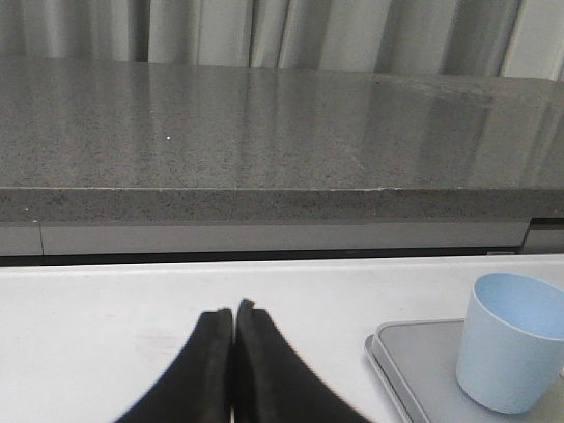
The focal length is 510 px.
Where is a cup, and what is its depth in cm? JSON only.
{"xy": [512, 344], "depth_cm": 33.7}
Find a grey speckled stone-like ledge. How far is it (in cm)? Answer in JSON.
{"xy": [11, 139], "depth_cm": 62.6}
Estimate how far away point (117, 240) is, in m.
0.57
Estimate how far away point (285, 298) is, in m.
0.54
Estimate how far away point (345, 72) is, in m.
1.15
